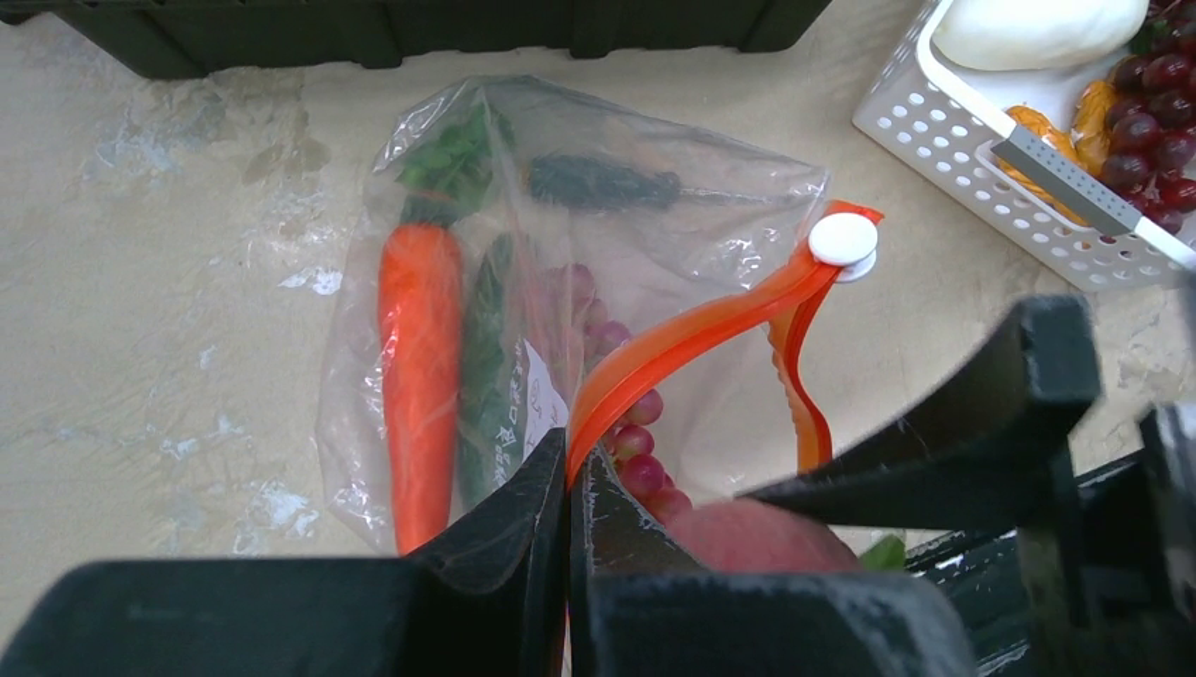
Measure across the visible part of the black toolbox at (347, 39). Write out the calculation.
Actual span ≈ 36.7 cm
Edges: (92, 39), (796, 39)
Apparent span = 796 - 92 = 704 px
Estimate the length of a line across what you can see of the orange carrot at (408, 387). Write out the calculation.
Actual span ≈ 3.6 cm
Edges: (382, 387), (457, 389)
Apparent span = √((457 - 382)² + (389 - 387)²) = 75 px
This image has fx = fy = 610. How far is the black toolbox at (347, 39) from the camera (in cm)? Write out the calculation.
Distance from the camera = focal length × actual span / apparent span = 610 × 36.7 / 704 = 31.8 cm
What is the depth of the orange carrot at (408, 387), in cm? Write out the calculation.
Distance from the camera = focal length × actual span / apparent span = 610 × 3.6 / 75 = 29.3 cm
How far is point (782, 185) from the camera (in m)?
0.363
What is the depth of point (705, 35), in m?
0.356
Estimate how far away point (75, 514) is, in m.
0.306
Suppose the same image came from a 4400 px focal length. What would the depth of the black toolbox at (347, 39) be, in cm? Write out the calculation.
Distance from the camera = focal length × actual span / apparent span = 4400 × 36.7 / 704 = 229.4 cm
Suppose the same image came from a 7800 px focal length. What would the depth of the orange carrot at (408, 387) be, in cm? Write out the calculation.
Distance from the camera = focal length × actual span / apparent span = 7800 × 3.6 / 75 = 374.4 cm
